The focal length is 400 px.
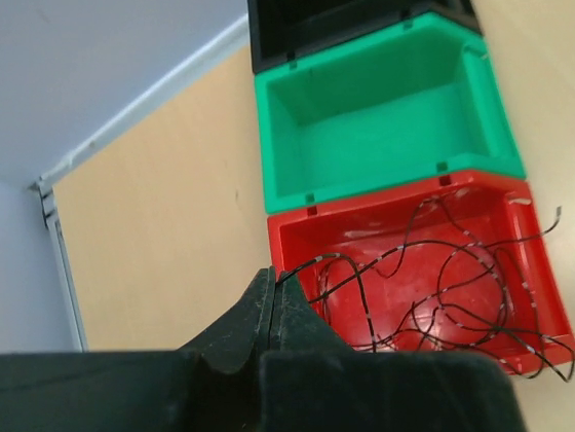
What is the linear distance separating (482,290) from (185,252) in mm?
273

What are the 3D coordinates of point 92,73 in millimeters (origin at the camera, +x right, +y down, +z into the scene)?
(-215, -157, 451)

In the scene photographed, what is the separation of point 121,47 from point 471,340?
0.441 metres

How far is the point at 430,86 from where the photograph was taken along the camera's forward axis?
342 millimetres

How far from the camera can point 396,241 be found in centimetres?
32.5

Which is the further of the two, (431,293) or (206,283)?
(206,283)

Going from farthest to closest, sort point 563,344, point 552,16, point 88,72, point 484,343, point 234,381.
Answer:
1. point 88,72
2. point 552,16
3. point 484,343
4. point 563,344
5. point 234,381

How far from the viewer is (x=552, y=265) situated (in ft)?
0.924

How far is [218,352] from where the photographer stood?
7.5cm

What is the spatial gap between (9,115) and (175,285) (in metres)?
0.271

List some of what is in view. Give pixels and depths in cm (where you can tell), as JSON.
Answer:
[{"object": "dark strand", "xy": [426, 296]}, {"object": "red bin", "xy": [374, 215], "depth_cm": 28.1}, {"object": "black bin", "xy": [353, 15], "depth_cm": 39.8}, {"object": "green bin", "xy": [384, 181], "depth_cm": 26.3}]

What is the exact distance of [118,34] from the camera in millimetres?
426

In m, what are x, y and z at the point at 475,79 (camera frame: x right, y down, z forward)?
(0.139, -0.100, 0.295)

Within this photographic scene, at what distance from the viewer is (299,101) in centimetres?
34.2

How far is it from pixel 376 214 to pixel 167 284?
23.2 cm

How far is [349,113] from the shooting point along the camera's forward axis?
1.194 ft

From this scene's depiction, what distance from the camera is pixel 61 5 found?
0.380 m

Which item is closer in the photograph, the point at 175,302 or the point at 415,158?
the point at 415,158
